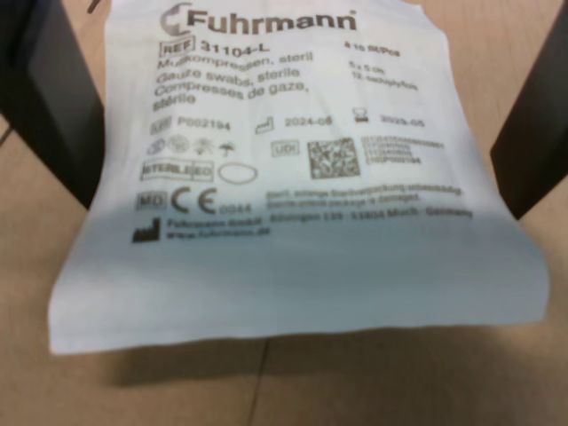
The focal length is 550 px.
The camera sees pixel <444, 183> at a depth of 9.2 centimeters.
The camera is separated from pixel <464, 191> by 9.2 centimeters.
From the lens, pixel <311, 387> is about 10.0 centimeters away.
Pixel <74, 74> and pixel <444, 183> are 6.7 centimeters apart.
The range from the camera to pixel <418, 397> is 9.9 centimeters.
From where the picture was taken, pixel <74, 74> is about 9.7 centimeters away.
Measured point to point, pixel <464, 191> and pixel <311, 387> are 4.4 centimeters apart.
